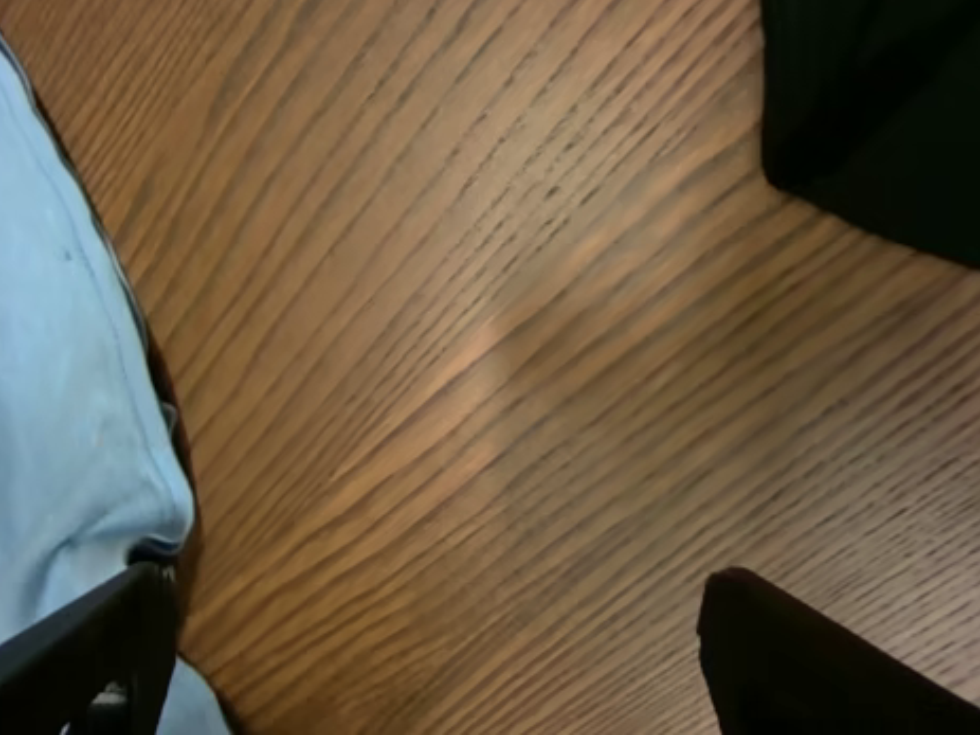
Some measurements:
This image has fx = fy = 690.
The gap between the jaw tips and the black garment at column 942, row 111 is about 16.1 cm.
